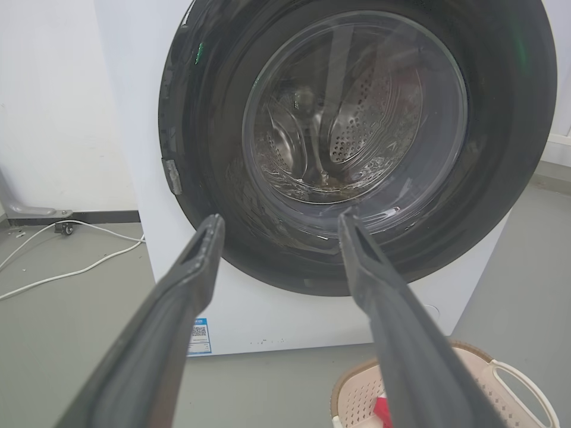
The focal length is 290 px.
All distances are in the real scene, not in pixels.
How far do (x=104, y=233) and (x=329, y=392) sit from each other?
3.143 feet

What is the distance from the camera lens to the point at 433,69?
1.218 ft

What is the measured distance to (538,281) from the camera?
2.857 ft

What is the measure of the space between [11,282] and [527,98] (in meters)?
1.299

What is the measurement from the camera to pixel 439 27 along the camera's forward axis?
328 mm

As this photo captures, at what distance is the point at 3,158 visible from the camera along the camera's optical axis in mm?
975

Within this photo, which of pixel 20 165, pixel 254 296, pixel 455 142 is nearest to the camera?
pixel 455 142

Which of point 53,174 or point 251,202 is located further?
point 53,174

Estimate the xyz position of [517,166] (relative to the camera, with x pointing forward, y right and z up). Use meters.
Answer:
(0.400, 0.330, 0.067)

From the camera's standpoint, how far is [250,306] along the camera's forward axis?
56.8cm

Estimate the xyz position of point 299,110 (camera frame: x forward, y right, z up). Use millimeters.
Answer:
(429, 21, 153)

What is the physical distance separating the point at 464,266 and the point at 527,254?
0.648 meters

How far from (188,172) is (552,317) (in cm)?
97.8

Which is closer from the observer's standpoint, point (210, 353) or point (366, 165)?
point (366, 165)

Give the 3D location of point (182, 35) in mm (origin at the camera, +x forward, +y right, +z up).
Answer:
(309, -112, 194)

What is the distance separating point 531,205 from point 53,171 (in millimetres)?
1980

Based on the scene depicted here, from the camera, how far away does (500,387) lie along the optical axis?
48.0 centimetres

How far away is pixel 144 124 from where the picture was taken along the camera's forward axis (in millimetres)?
372

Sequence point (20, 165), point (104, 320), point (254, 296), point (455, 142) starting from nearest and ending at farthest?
1. point (455, 142)
2. point (254, 296)
3. point (104, 320)
4. point (20, 165)

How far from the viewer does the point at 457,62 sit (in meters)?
0.349

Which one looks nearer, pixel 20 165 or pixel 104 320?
pixel 104 320

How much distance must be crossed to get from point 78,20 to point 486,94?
101.8cm

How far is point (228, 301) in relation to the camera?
55.5 cm
